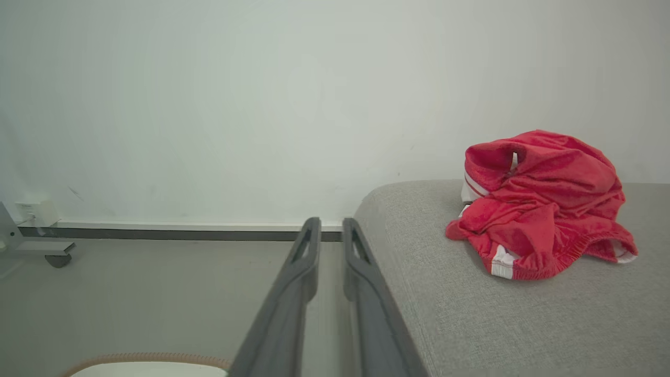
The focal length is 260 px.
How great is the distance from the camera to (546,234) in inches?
9.55

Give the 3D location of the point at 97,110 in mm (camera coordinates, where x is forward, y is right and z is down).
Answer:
(669, -644, -268)

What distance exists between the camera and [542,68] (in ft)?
2.074

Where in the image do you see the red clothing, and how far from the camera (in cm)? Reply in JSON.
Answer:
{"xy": [539, 204], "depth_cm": 28.4}

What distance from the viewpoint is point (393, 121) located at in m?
0.701

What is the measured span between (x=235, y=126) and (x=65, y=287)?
663 mm

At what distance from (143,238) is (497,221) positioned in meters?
1.037

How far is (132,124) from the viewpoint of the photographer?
691 millimetres

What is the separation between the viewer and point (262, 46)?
2.005 feet

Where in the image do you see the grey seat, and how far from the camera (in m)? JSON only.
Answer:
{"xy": [471, 314], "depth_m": 0.252}

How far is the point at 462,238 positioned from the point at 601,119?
2.493ft

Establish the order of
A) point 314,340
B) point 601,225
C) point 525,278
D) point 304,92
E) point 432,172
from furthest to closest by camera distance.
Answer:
point 432,172, point 304,92, point 314,340, point 601,225, point 525,278

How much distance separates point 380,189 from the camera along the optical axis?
0.522m

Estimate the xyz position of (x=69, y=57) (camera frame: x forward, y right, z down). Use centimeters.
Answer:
(60.5, -67.0, -38.2)

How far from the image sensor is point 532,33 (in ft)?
1.947

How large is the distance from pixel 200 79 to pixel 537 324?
2.628 feet

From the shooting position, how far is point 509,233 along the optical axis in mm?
273

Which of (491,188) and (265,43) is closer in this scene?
(491,188)

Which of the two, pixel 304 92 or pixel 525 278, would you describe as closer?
pixel 525 278
